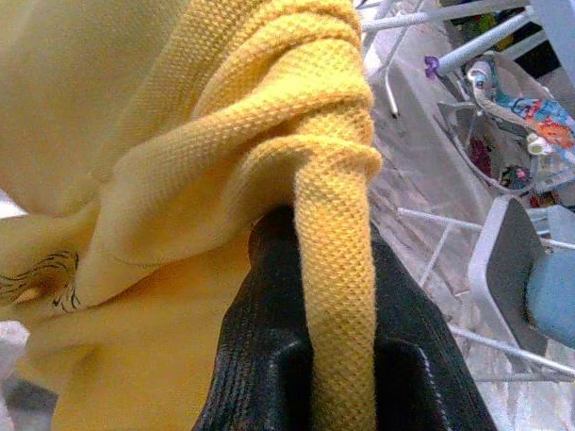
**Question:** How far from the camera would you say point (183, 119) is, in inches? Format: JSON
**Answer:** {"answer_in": 3.3}

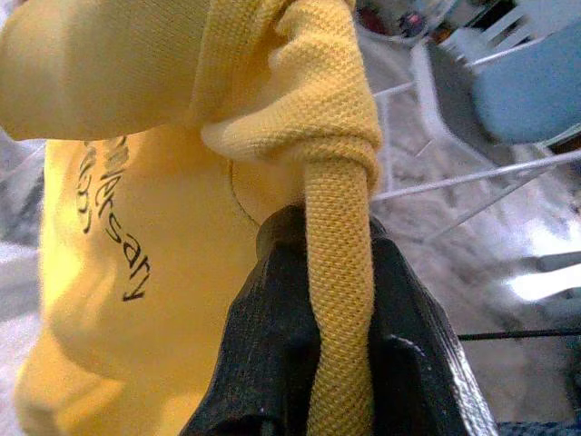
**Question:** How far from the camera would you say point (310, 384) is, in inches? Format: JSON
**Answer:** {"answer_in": 2.2}

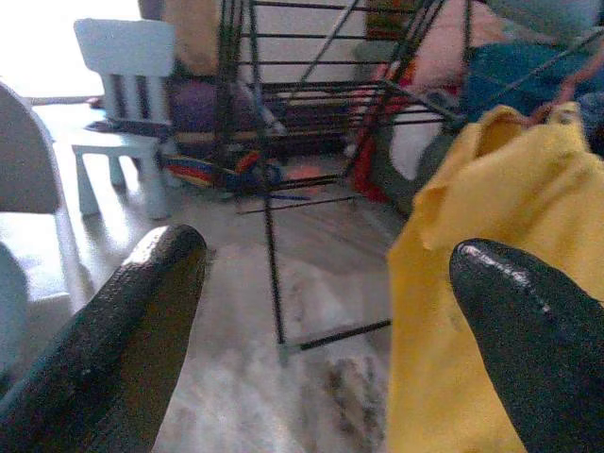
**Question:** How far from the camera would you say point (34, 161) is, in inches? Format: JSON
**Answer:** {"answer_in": 17.5}

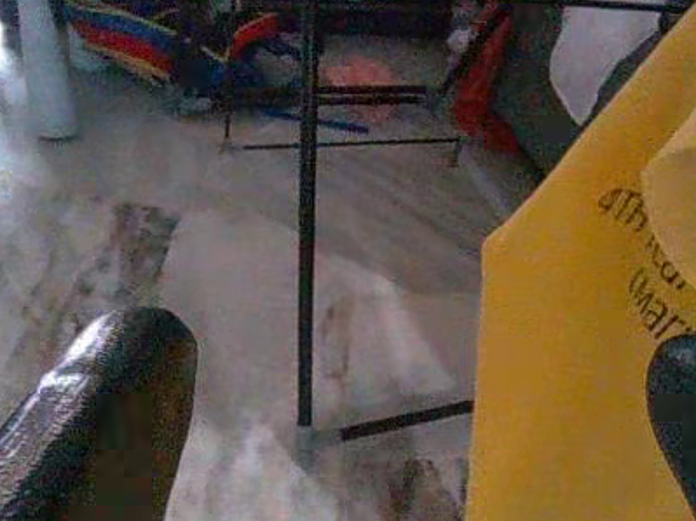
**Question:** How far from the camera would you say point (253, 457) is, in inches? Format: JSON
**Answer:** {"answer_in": 33.4}

